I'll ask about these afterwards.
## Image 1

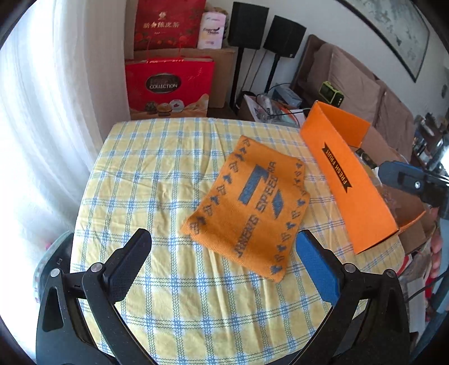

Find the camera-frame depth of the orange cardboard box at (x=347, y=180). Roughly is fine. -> 22 centimetres
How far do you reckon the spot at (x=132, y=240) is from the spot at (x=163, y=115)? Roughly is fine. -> 57 centimetres
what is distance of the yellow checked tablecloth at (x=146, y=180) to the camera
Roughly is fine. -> 22 centimetres
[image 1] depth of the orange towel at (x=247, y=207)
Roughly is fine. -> 20 centimetres
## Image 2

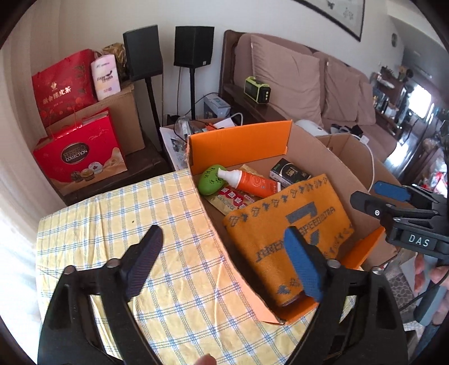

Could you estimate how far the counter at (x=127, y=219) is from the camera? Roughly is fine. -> 26 centimetres
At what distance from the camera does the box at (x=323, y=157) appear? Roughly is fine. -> 30 centimetres
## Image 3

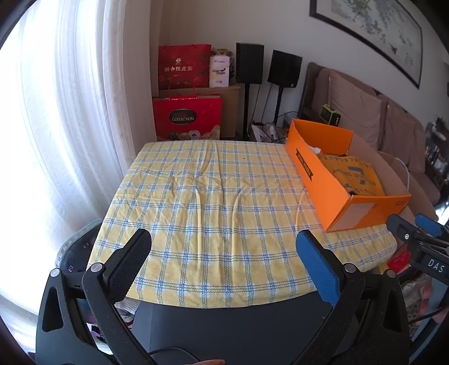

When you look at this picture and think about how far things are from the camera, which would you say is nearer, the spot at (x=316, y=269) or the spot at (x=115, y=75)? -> The spot at (x=316, y=269)
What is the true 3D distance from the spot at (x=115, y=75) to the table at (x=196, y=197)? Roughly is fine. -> 33 centimetres
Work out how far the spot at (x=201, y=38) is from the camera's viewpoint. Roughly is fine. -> 77 centimetres
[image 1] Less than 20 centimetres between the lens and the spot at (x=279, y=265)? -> Yes
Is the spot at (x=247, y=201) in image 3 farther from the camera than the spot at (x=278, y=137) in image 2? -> No
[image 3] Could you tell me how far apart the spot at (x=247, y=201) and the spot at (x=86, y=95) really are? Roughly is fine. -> 43 centimetres
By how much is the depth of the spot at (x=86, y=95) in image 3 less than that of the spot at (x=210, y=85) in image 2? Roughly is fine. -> 66 centimetres
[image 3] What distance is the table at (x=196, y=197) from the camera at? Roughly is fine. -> 31 centimetres
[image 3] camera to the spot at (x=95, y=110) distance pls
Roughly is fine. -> 31 centimetres
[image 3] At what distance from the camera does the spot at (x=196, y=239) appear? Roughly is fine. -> 24 centimetres
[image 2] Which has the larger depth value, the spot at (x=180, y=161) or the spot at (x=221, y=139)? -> The spot at (x=180, y=161)
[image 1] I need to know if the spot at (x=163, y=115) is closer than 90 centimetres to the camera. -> Yes
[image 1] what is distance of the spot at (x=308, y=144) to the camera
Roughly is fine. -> 33 centimetres
